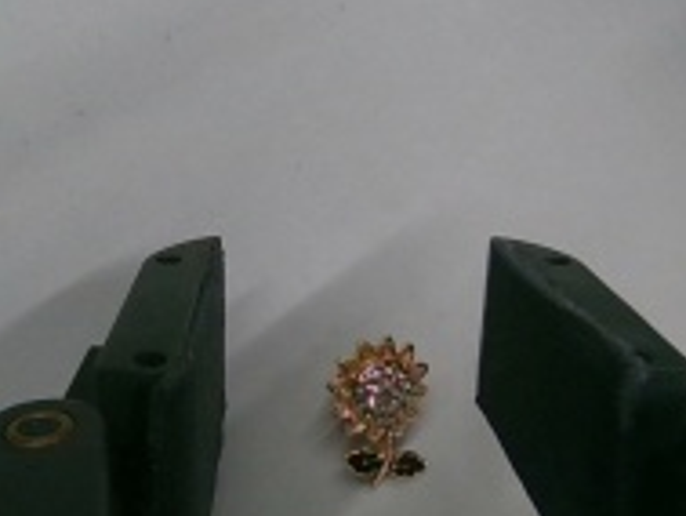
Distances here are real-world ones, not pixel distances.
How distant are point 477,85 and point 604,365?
0.084m

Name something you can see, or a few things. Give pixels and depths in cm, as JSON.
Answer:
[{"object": "small gold flower brooch", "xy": [375, 405], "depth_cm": 11.1}, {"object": "white sheet", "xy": [78, 63], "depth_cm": 12.1}]

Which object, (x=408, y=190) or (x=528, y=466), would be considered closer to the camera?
(x=528, y=466)

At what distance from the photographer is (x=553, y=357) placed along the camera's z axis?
8.8 centimetres

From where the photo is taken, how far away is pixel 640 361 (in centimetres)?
7.5

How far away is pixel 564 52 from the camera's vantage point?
0.533 ft

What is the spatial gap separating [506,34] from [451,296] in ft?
0.192

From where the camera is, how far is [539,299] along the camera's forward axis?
9.1cm

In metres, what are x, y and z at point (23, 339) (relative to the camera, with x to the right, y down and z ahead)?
(-0.043, 0.011, 0.103)

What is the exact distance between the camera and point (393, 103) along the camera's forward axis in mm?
141

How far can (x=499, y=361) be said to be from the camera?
0.101 m

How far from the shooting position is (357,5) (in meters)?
0.146

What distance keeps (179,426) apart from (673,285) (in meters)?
0.110

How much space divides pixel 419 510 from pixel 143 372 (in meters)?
0.060

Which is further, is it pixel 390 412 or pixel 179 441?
pixel 390 412

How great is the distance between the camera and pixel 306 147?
5.14 inches

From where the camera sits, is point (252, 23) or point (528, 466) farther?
point (252, 23)

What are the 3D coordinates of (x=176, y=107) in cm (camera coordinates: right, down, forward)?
(-2.6, -2.4, 12.4)
